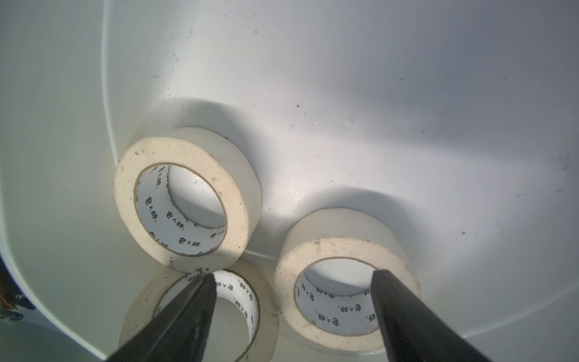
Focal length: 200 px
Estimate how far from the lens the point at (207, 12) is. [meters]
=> About 0.144 meters from the camera.
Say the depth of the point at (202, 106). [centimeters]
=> Approximately 16.7 centimeters.
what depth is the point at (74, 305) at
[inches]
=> Roughly 6.1 inches.
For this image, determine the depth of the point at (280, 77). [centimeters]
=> That's 15.1 centimeters.
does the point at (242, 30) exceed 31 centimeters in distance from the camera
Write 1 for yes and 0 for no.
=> 0
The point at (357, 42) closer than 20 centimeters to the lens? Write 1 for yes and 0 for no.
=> 1
